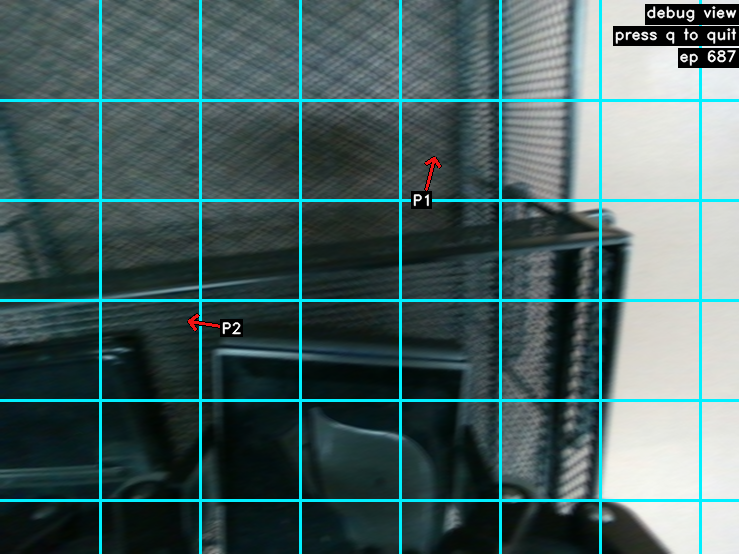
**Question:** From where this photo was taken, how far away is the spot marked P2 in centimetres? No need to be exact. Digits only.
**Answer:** 17

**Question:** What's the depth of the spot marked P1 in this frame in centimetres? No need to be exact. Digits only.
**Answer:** 26

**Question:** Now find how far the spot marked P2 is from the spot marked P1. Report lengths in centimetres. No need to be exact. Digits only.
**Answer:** 16

